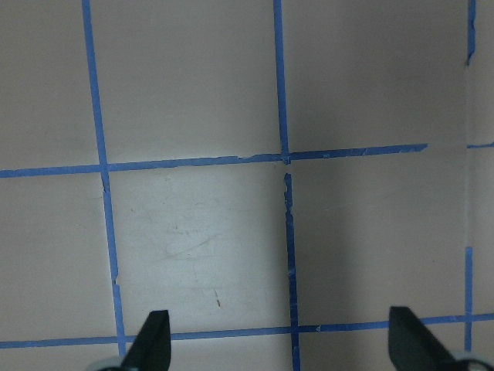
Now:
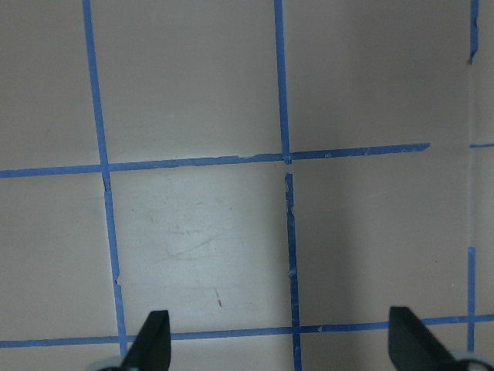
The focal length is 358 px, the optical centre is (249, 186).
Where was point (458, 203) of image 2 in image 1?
[455, 203]
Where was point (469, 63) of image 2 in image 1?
[466, 64]
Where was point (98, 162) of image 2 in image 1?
[97, 162]
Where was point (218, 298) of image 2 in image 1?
[216, 298]
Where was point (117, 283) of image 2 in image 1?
[116, 283]
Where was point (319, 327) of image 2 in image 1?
[318, 326]
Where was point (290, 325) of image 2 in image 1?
[289, 324]
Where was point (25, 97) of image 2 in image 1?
[24, 97]
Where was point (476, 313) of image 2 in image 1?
[473, 312]
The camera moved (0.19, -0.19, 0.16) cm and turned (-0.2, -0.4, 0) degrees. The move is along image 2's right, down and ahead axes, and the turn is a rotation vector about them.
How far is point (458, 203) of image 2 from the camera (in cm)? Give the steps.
In image 1: (455, 203)
Lens distortion: small
Corrected for the turn = (455, 203) rotated by (0.2, 0.4, 0) degrees = (458, 202)
Shift in y = 202 - 203 = -1 px, too small to triangulate
Depth ~ 47.4 cm
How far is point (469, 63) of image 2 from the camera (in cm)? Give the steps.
In image 1: (466, 64)
Lens distortion: small
Corrected for the turn = (466, 64) rotated by (0.2, 0.4, 0) degrees = (470, 62)
Shift in x = 470 - 469 = 1 px, too small to triangulate
Depth ~ 45.4 cm
